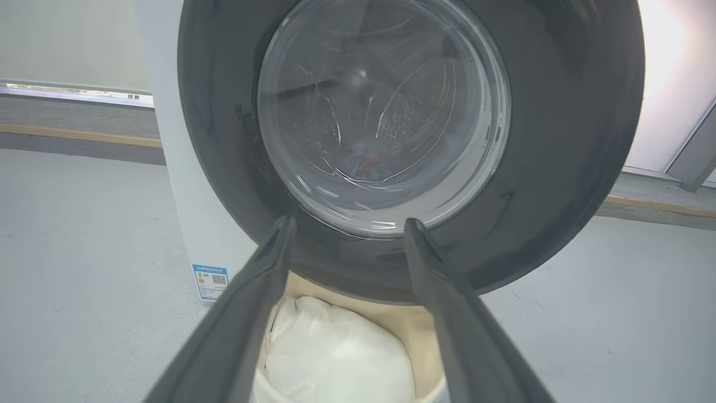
camera range to the spot at (357, 38)	34.4 centimeters
the spot at (371, 374) or the spot at (284, 55) farther away	the spot at (371, 374)
the spot at (177, 110)/the spot at (59, 356) closer to camera	the spot at (177, 110)
